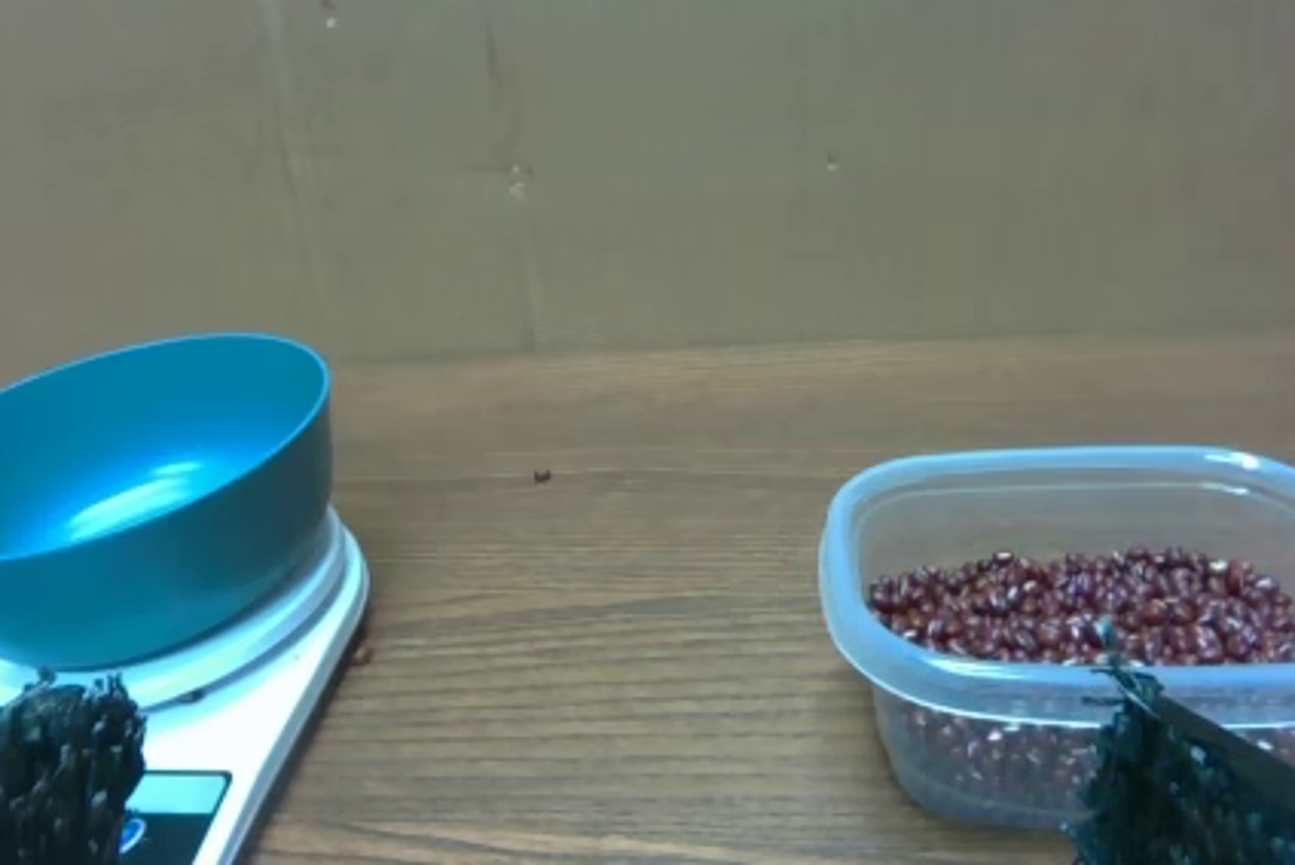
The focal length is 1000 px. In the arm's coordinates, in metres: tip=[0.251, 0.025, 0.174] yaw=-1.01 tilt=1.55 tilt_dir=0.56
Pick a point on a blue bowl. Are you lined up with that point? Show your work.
Blue bowl: at (138, 447)
Where the gripper would land if lowered straight down: below the picture
Error right in the picture: about -0.235 m
Error up in the picture: about 0.316 m
Picture right, in the arm's axes = (cos(yaw), sin(yaw)) = (cos(-1.01), sin(-1.01)) = (0.532, -0.847)
Picture up, in the arm's axes = (-sin(yaw), cos(yaw)) = (0.847, 0.532)
Move = error right * picture right + error up * picture up = -0.235 * (0.532, -0.847) + 0.316 * (0.847, 0.532) = (0.143, 0.367) m
Target = tip + move = (0.251, 0.025) + (0.143, 0.367) = (0.394, 0.392) m
Length of the move = sqrt(0.143^2 + 0.367^2) = 0.394 m
Lined up (within 0.02 m)? 0.394 >= 0.02, so no
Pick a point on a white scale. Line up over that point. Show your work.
White scale: at (227, 692)
Where the gripper would land if lowered straight down: below the picture
Error right in the picture: about -0.158 m
Error up in the picture: about 0.194 m
Picture right, in the arm's axes = (cos(yaw), sin(yaw)) = (cos(-1.01), sin(-1.01)) = (0.532, -0.847)
Picture up, in the arm's axes = (-sin(yaw), cos(yaw)) = (0.847, 0.532)
Move = error right * picture right + error up * picture up = -0.158 * (0.532, -0.847) + 0.194 * (0.847, 0.532) = (0.080, 0.237) m
Target = tip + move = (0.251, 0.025) + (0.080, 0.237) = (0.331, 0.262) m
Length of the move = sqrt(0.080^2 + 0.237^2) = 0.250 m
Already lined up (within 0.02 m)? 0.250 >= 0.02, so no
